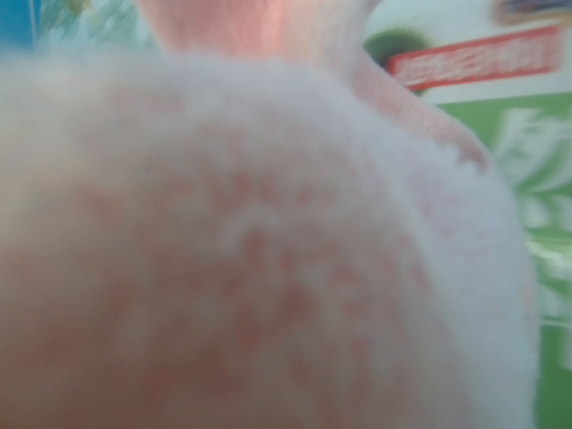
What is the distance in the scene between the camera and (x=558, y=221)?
84 millimetres

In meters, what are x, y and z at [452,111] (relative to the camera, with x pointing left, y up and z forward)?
(-0.071, 0.041, 0.100)

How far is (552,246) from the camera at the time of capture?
0.085 metres

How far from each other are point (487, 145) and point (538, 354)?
0.251ft

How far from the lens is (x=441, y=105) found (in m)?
0.102

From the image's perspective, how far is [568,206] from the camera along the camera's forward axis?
83 millimetres

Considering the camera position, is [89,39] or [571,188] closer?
[571,188]

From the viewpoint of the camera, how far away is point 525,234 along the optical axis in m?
0.089

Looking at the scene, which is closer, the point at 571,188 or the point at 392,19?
the point at 571,188

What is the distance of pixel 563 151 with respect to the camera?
83 mm

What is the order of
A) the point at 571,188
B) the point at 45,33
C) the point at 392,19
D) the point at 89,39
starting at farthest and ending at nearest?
the point at 45,33 > the point at 89,39 > the point at 392,19 > the point at 571,188

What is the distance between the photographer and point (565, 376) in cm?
8.4

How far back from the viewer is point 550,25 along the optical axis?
0.085 metres

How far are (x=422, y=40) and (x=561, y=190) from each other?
0.079m

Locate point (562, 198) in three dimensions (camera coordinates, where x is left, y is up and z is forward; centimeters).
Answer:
(-10.1, 0.6, 8.4)

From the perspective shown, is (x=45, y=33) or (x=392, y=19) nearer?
(x=392, y=19)

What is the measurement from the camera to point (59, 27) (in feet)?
1.003

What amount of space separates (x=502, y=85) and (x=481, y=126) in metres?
0.016

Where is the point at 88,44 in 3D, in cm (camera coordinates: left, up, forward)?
(21.4, 17.2, 26.4)

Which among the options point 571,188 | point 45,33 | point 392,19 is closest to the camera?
point 571,188

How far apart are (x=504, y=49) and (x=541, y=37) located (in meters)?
0.011

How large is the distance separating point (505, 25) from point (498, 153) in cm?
4.8

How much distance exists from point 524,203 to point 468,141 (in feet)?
0.101
